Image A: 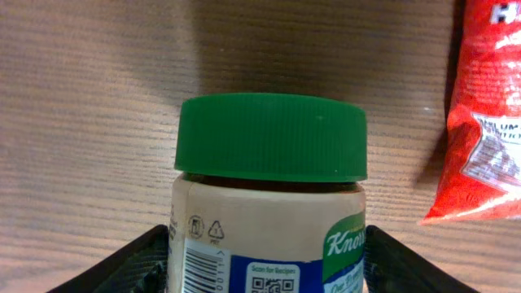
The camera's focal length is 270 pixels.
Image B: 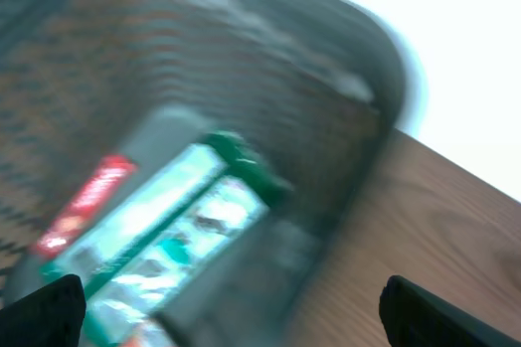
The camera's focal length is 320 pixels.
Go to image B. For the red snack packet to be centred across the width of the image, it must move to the right.
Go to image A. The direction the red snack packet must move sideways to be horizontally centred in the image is left.
